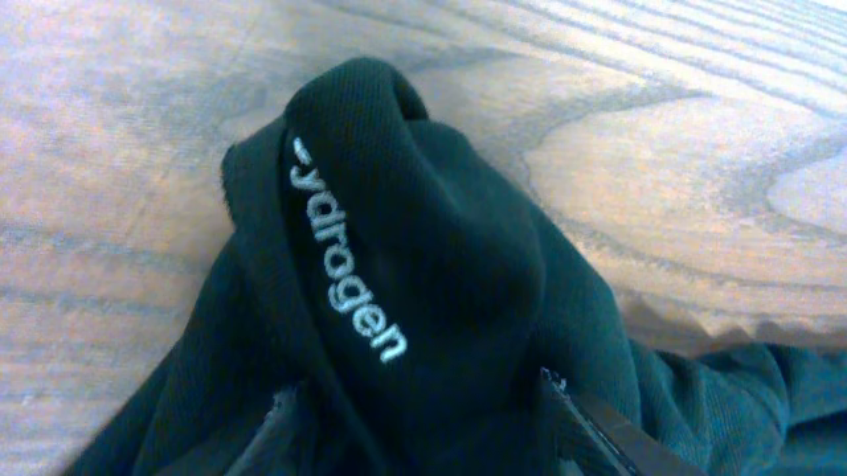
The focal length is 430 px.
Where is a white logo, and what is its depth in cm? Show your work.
Position in the image: (351, 296)
Edges: (293, 167), (387, 362)
Apparent size = sqrt((387 - 293)^2 + (362 - 167)^2) = 216 px
Actual size: about 4.1 cm
Distance from the camera = focal length * actual size / apparent size = 430 * 4.1 / 216 = 8.2 cm
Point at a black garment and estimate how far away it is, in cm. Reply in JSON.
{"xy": [377, 216], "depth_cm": 7.9}
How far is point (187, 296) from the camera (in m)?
0.106
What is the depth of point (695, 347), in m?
0.149
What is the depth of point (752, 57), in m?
0.186
